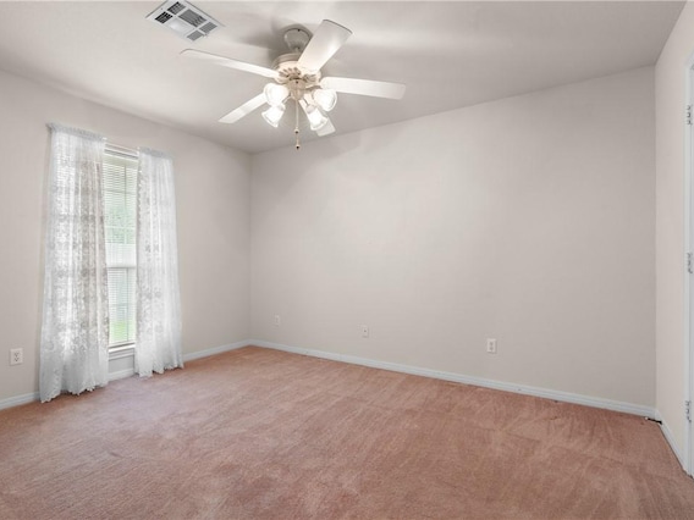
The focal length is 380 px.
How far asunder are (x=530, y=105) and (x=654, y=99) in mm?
842

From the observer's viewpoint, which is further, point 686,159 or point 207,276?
point 207,276

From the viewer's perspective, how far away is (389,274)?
13.1 ft

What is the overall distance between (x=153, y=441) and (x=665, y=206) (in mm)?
3724

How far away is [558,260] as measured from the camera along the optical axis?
3127 millimetres

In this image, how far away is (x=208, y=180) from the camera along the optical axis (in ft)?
15.0

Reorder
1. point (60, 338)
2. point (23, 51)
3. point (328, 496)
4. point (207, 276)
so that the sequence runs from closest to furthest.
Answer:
point (328, 496), point (23, 51), point (60, 338), point (207, 276)

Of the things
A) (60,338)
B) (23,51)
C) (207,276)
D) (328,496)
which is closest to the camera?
(328,496)

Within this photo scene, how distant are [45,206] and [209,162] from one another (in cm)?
182

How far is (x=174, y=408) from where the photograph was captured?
117 inches

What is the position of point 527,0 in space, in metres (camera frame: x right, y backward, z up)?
(1.01, -2.11, 1.45)

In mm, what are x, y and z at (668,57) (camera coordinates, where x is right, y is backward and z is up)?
(2089, -2442, 1312)

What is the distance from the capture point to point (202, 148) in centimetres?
448

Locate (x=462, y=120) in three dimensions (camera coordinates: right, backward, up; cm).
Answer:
(109, -357, 133)

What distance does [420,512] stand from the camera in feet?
5.73

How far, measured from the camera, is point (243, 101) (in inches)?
134

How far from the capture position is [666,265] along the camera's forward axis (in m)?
2.49

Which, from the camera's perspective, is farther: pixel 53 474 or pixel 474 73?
pixel 474 73

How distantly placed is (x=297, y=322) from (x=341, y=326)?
65 centimetres

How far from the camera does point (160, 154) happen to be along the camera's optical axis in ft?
13.1

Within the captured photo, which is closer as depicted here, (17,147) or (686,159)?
(686,159)

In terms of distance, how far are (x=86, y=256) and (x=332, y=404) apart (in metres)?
2.50

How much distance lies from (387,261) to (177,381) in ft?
7.84
